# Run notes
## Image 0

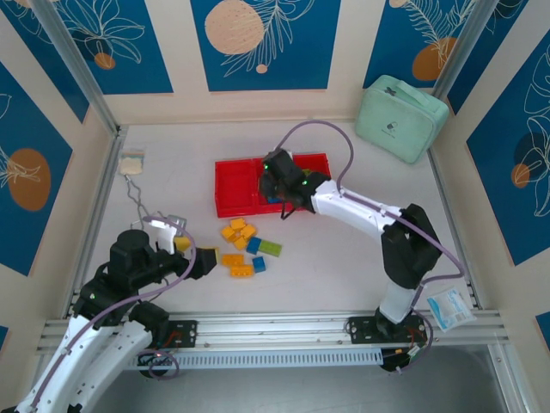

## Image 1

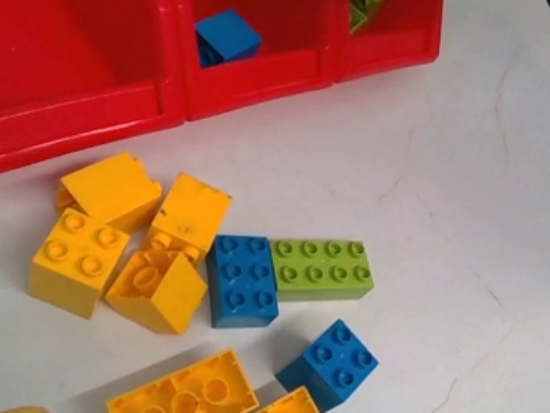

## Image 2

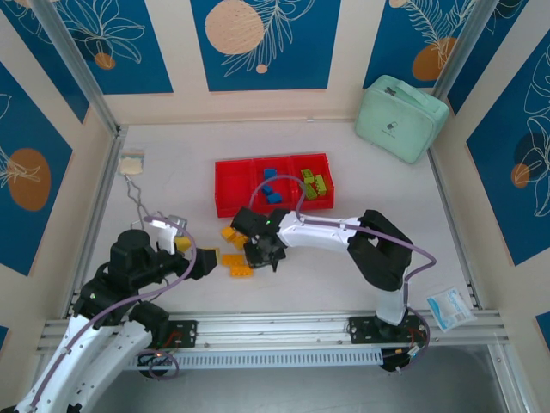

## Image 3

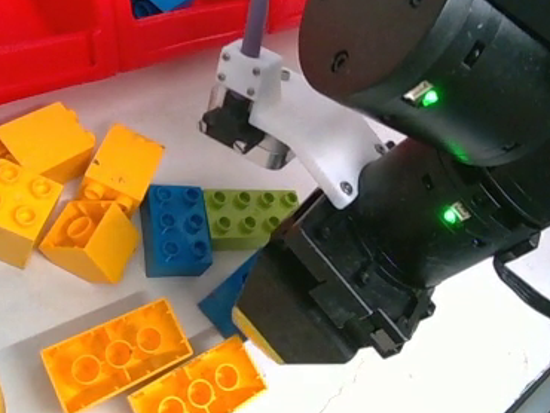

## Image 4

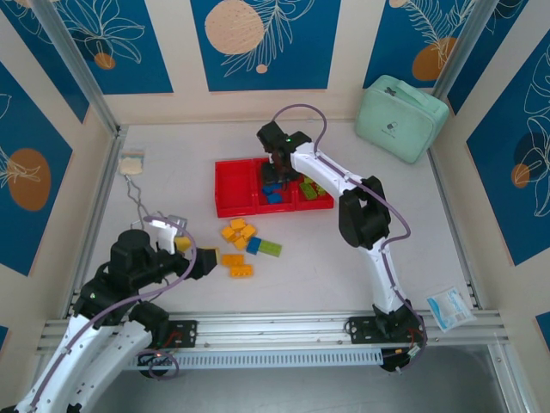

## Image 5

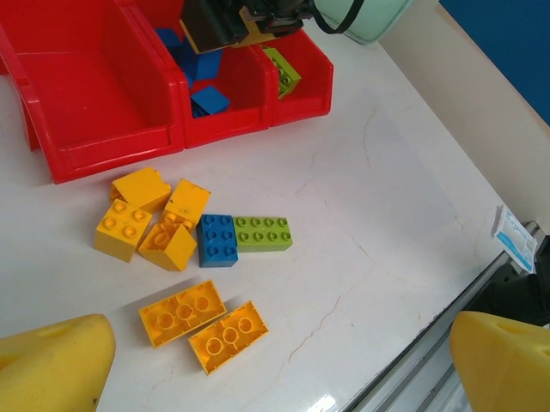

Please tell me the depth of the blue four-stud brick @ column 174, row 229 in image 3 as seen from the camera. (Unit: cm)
approx. 32 cm
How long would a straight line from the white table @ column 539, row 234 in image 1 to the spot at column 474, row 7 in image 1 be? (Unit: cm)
approx. 28 cm
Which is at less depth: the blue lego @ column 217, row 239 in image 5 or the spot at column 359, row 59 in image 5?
the blue lego @ column 217, row 239 in image 5
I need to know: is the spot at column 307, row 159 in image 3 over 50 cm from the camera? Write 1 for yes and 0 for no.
0
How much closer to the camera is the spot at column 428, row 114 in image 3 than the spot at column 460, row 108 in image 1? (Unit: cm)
36 cm
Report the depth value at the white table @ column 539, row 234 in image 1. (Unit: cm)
approx. 46 cm
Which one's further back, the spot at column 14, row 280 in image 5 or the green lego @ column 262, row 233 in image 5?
the green lego @ column 262, row 233 in image 5
